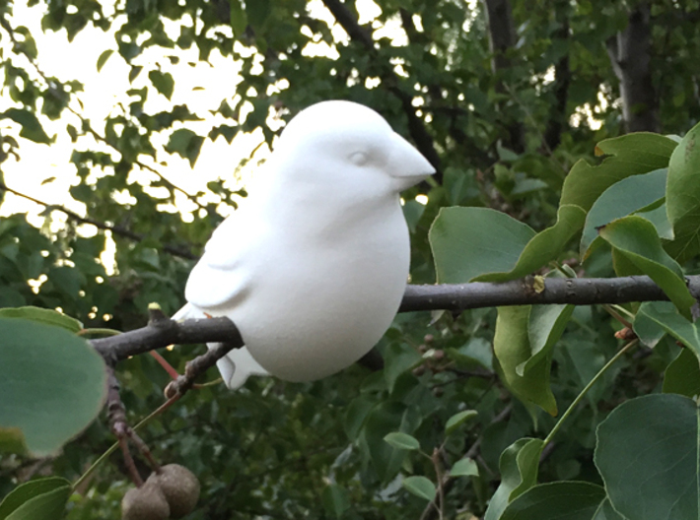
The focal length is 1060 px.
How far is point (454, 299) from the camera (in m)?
0.318
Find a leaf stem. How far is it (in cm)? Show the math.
Location: (587, 390)
Opposite edges: (542, 445), (635, 339)
Span in pixels = √((635 - 542)² + (445 - 339)²) = 141 px
Physical span ≈ 4.3 cm
Depth = focal length × physical span / span in pixels = 1060 × 4.3 / 141 = 32.3 cm
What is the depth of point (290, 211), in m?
0.306
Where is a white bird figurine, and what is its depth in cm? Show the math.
Location: (314, 248)
Opposite edges: (237, 386), (375, 112)
Span in pixels = √((375 - 237)² + (386 - 112)²) = 307 px
Physical span ≈ 8.9 cm
Depth = focal length × physical span / span in pixels = 1060 × 8.9 / 307 = 30.7 cm
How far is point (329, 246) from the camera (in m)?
0.301
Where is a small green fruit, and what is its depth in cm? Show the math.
Location: (177, 488)
Opposite edges: (165, 466), (190, 511)
Span in pixels = √((190 - 165)² + (511 - 466)²) = 51 px
Physical span ≈ 1.7 cm
Depth = focal length × physical span / span in pixels = 1060 × 1.7 / 51 = 35.3 cm
